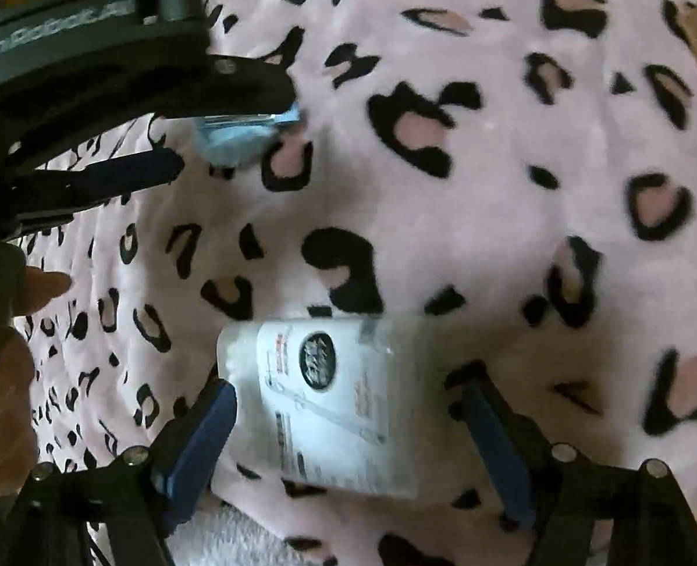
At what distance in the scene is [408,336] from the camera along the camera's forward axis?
0.109 metres

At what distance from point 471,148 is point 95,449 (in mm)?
318

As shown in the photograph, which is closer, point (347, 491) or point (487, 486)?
point (487, 486)

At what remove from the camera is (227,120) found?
5.19 inches

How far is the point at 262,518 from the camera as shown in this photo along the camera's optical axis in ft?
0.465

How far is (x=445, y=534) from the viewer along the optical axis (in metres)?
0.107

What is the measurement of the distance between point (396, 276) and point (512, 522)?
100 millimetres

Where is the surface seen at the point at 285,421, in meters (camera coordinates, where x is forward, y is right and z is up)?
(0.120, -0.022, -0.049)

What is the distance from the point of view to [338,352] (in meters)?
0.111

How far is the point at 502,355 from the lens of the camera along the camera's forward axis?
106 mm

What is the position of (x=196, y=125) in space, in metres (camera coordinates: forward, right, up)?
(0.131, -0.064, 0.066)

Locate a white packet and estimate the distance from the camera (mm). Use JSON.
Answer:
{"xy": [330, 403], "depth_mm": 112}

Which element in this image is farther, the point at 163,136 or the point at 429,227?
the point at 163,136

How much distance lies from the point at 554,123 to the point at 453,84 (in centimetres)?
3.9

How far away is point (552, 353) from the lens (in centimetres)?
9.8

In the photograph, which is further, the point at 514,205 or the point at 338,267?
the point at 338,267

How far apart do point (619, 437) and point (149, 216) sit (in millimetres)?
245

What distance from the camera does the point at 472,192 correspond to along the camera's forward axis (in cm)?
11.1
